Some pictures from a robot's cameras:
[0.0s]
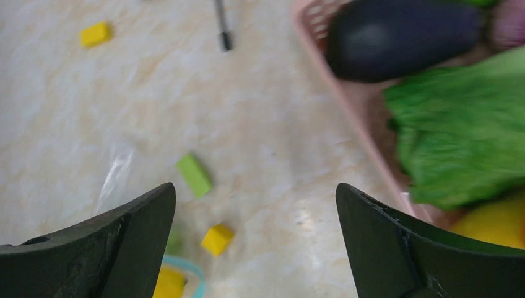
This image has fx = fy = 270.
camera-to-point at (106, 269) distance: 8.0 centimeters
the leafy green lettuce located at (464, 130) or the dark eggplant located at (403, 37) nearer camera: The leafy green lettuce
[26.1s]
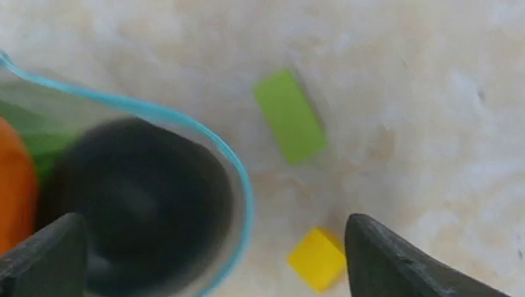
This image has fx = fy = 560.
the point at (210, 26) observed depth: 37.0 centimeters
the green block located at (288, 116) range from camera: 32.4 centimeters
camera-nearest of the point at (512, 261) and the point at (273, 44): The point at (512, 261)
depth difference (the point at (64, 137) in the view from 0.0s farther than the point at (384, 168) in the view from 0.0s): 22.1 centimeters
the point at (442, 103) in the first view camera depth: 18.7 centimeters
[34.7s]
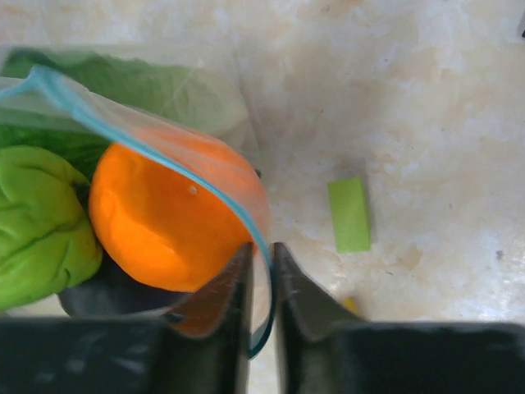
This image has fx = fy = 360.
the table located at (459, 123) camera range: 24.2 centimeters
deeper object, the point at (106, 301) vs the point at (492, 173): The point at (492, 173)
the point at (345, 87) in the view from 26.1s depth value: 33.0 centimeters
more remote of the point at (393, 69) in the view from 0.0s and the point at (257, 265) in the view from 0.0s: The point at (257, 265) in the view from 0.0s
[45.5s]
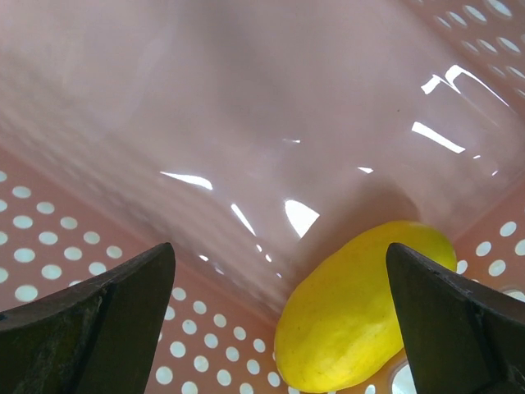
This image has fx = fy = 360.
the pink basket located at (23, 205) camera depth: 20.2 centimeters
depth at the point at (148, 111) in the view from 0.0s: 37.4 centimeters
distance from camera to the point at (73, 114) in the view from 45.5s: 20.7 centimeters
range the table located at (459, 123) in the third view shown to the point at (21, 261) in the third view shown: 26.3 centimeters
